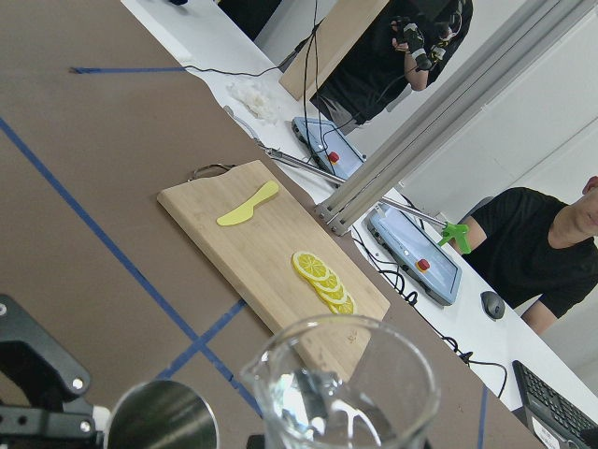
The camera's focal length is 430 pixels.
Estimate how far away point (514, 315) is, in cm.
137.3
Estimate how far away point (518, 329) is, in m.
1.321
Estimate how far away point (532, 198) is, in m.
1.496
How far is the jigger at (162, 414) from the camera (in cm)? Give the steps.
Real size ≈ 4.3 cm
Edges: (112, 414), (213, 414)
Apparent size = 213 - 112 = 101 px
Distance from the camera = focal length · real size / apparent size = 430 · 4.3 / 101 = 18.3 cm
